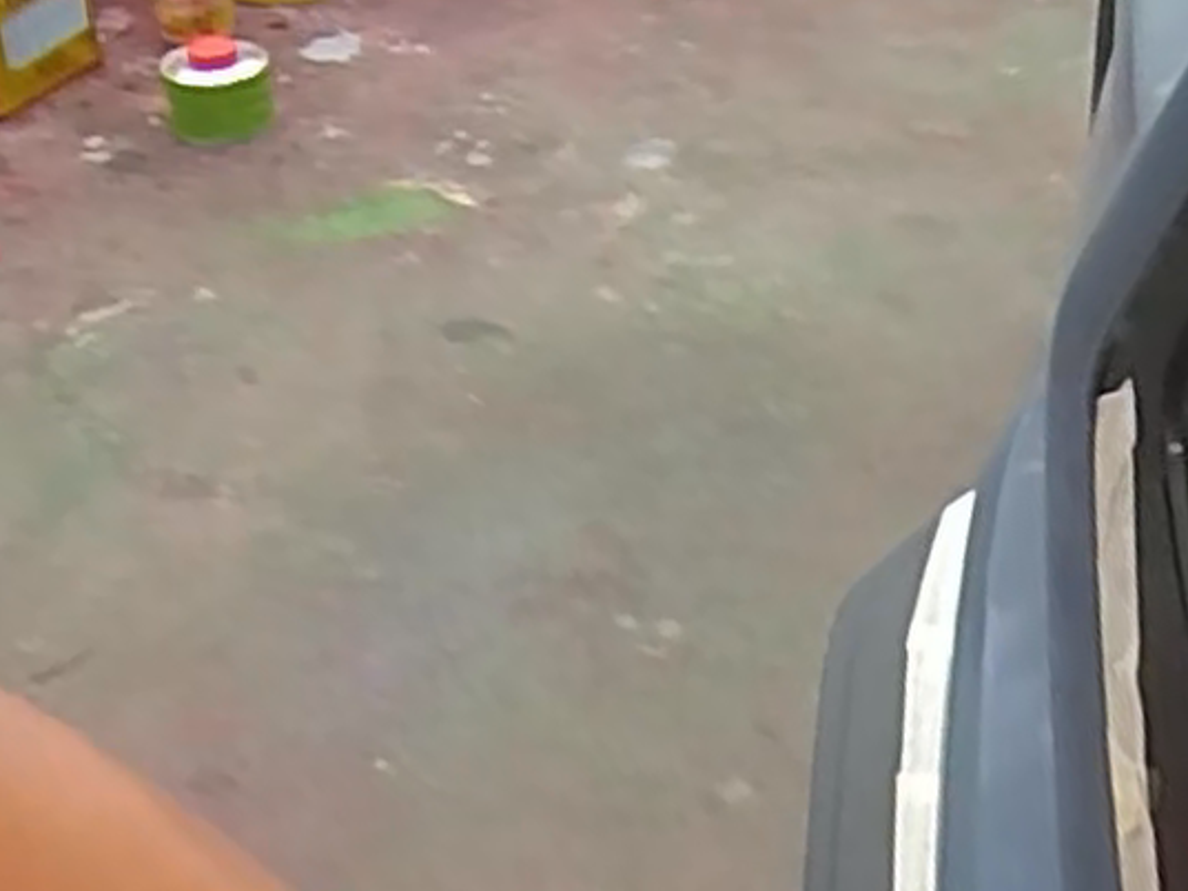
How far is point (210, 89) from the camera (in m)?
1.397
